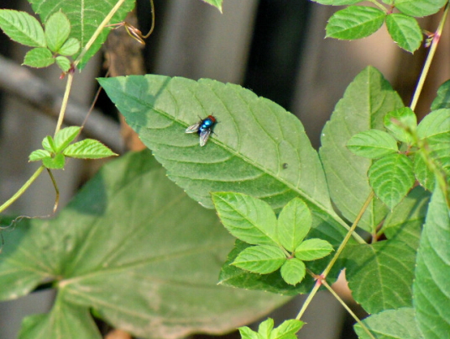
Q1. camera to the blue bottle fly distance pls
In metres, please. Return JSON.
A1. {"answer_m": 0.264}

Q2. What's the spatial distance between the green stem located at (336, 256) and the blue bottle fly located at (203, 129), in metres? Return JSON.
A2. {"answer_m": 0.074}

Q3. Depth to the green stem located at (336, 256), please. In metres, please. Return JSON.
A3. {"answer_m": 0.246}

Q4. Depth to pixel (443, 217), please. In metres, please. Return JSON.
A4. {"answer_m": 0.201}

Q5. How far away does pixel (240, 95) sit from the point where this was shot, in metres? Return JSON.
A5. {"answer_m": 0.267}

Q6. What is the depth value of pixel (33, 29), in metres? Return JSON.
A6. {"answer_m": 0.252}

